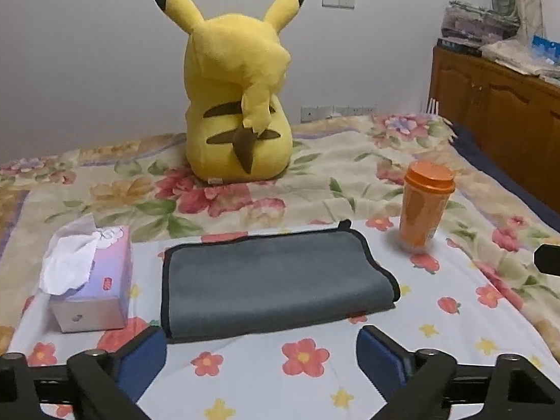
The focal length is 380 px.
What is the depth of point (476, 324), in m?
0.452
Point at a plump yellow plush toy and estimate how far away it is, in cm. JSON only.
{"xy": [238, 97], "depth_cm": 72.9}
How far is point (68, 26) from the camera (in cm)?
131.1
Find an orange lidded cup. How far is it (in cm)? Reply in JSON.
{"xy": [425, 208], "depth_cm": 53.7}
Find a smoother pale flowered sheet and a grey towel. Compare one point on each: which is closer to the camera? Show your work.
Smoother pale flowered sheet: pixel (286, 381), depth ≈ 39.1 cm
Grey towel: pixel (276, 284), depth ≈ 50.1 cm
Depths: 39.1 < 50.1
Closer to the camera: smoother pale flowered sheet
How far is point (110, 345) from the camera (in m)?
0.420
